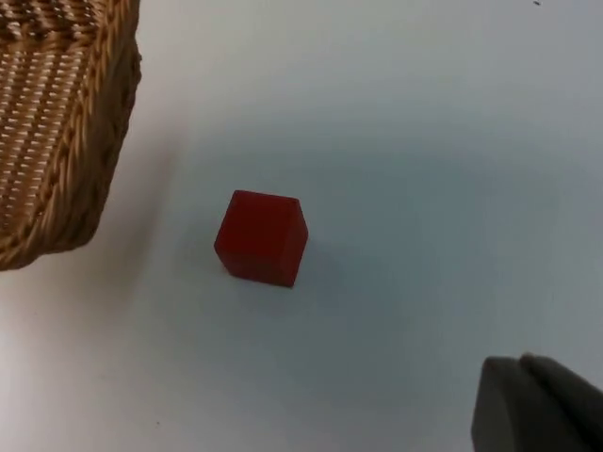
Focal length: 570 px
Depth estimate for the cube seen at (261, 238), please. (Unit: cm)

Roughly 39.3 cm from the viewpoint.

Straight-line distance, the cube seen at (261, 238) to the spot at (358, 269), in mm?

Just about 79 mm.

